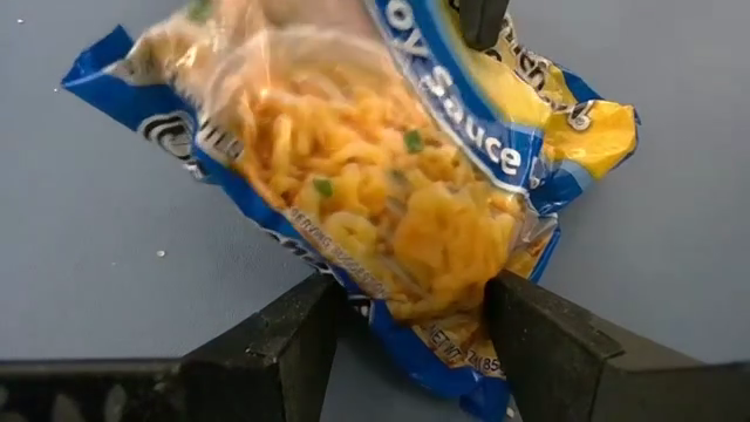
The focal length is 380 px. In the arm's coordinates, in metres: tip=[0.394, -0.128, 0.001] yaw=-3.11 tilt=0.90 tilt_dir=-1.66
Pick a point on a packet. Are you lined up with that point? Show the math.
Packet: pixel (375, 201)
Spot straight below the gripper: (413, 280)
Gap right in the picture ~ -0.015 m
Gap up in the picture ~ 0.005 m
Picture right, in the arm's axes = (cos(yaw), sin(yaw)) = (cos(-3.11), sin(-3.11)) = (-1.000, -0.032)
Picture up, in the arm's axes = (-sin(yaw), cos(yaw)) = (0.032, -1.000)
Move = gap right * picture right + gap up * picture up = -0.015 * (-1.000, -0.032) + 0.005 * (0.032, -1.000) = (0.015, -0.005) m
Goal = tip + move = (0.394, -0.128) + (0.015, -0.005) = (0.409, -0.133) m
Length of the move = sqrt(0.015**2 + (-0.005)**2) = 0.016 m
Lined up (within 0.02 m)? 0.016 < 0.02, so yes
